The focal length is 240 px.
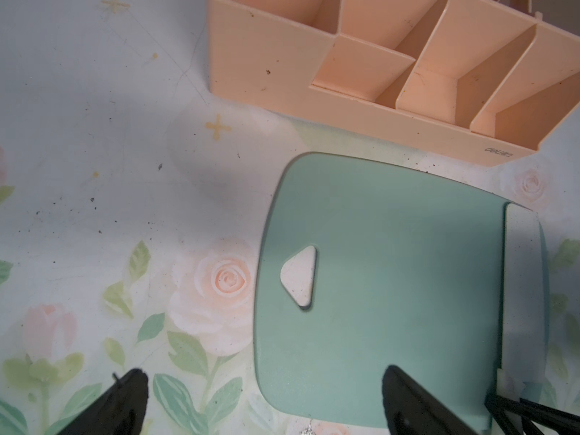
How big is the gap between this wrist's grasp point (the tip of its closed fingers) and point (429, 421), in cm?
5.3

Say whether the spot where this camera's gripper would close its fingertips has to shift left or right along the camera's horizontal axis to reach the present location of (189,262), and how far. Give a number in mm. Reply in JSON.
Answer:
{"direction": "left", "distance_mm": 81}

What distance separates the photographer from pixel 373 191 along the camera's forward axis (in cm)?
26.5

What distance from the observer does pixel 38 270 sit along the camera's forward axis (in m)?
0.175

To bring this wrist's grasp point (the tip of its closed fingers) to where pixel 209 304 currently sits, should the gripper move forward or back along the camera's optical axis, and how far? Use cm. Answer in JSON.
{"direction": "forward", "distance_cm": 11.7}

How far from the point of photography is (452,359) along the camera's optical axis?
0.275 metres

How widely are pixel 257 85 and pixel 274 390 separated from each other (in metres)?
0.253

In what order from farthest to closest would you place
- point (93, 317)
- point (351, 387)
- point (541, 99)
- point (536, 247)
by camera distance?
point (536, 247) → point (541, 99) → point (351, 387) → point (93, 317)

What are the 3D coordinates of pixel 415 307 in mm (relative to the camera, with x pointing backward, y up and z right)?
(-268, -89, 130)

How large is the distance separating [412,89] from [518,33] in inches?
3.03

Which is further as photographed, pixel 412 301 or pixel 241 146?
pixel 412 301

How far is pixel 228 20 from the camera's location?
0.150 metres

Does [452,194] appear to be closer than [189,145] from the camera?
No

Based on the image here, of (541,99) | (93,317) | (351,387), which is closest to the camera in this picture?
(93,317)

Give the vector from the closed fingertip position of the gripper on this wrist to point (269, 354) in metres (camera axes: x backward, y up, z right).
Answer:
(-0.128, -0.066, -0.011)

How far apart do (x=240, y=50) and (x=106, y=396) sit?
0.191m

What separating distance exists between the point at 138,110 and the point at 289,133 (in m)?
0.140

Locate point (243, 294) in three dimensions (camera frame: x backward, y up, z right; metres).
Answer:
(-0.220, -0.066, -0.043)

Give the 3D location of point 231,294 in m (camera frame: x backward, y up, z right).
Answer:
(-0.217, -0.066, -0.055)

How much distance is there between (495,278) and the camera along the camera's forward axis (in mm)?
301

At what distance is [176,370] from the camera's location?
199 mm

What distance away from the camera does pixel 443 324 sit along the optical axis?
276 millimetres

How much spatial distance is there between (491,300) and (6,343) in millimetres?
465

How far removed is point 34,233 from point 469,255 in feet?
1.388

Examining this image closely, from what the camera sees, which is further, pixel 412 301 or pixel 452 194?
pixel 452 194

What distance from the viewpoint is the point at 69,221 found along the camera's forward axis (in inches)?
7.25

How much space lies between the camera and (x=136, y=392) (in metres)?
0.078
